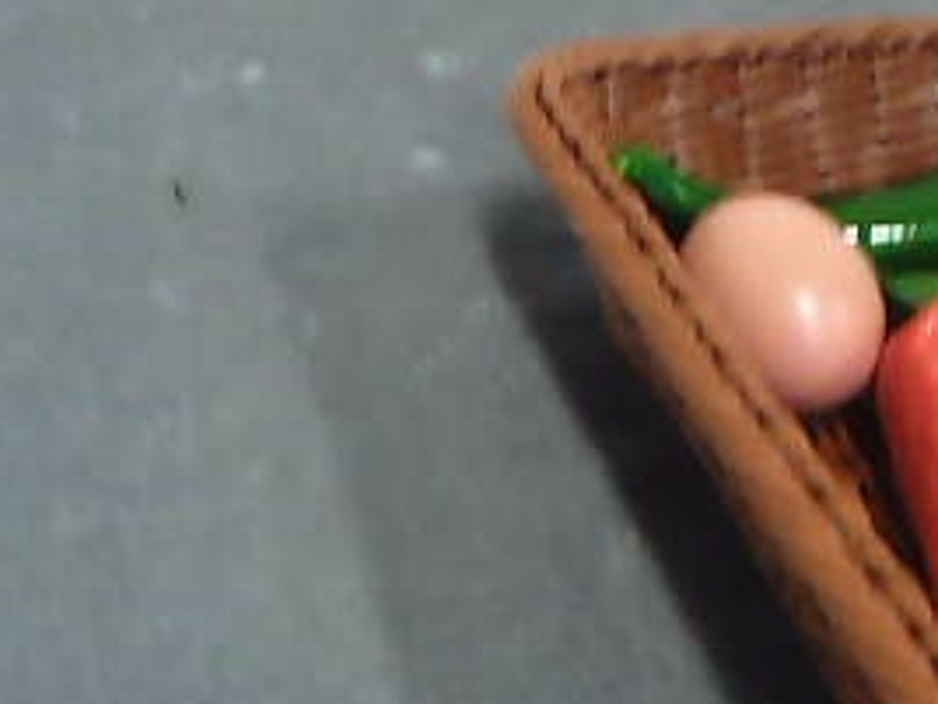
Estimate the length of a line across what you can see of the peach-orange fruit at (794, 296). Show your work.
Physical size ≈ 5.4 cm
Endpoints: (715, 206), (868, 380)
Size in the image = √((868 − 715)² + (380 − 206)²) = 232 px
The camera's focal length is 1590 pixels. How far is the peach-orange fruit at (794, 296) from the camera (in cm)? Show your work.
Depth = focal length × physical size / size in the image = 1590 × 5.4 / 232 = 37.0 cm
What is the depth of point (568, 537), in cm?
36.1
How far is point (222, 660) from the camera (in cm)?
32.6
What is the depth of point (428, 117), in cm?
53.6
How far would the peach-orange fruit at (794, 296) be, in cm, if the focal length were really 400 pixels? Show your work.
Depth = focal length × physical size / size in the image = 400 × 5.4 / 232 = 9.3 cm
